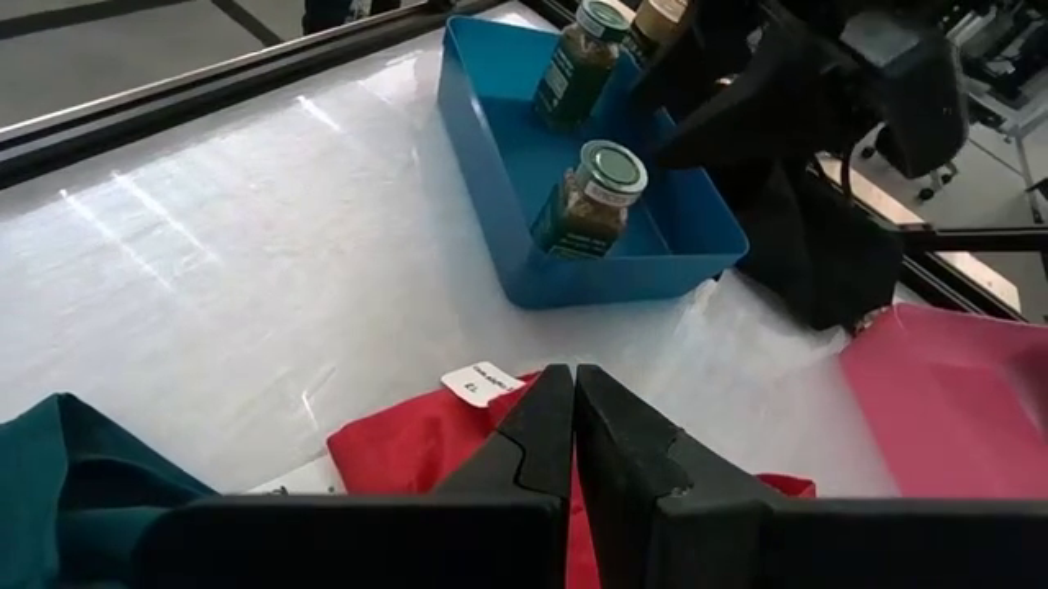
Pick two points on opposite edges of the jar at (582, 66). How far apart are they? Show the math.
True size ≈ 5.1 cm
Edge pixels: (554, 52), (606, 78)
Size in the image = √((606 - 554)² + (78 - 52)²) = 58 px
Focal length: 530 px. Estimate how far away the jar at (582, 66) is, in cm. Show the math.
Depth = focal length · true size / size in the image = 530 · 5.1 / 58 = 46.6 cm
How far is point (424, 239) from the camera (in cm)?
37.4
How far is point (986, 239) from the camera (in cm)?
52.7
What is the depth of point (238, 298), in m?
0.30
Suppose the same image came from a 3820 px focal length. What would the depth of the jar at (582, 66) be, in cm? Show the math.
Depth = focal length · true size / size in the image = 3820 · 5.1 / 58 = 335.9 cm
